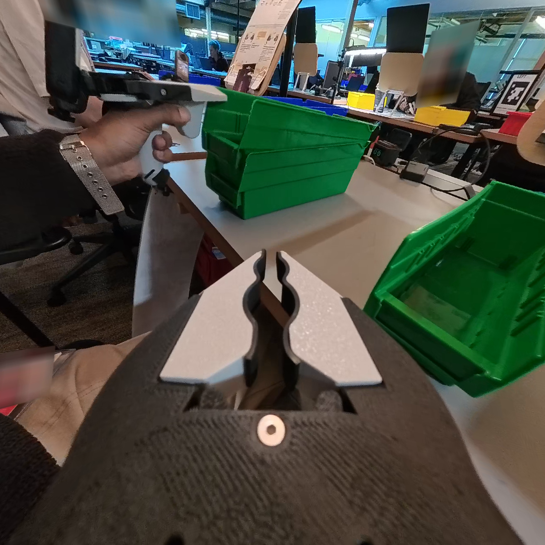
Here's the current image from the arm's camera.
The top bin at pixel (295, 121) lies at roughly 308 millimeters from the camera.
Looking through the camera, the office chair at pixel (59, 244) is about 1312 millimeters away.
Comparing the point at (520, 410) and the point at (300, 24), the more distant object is the point at (300, 24).
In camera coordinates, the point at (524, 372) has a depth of 139 millimeters.
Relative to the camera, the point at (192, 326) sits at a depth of 80 millimeters.
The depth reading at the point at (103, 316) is 1029 millimeters.
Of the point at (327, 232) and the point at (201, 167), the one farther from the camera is the point at (201, 167).
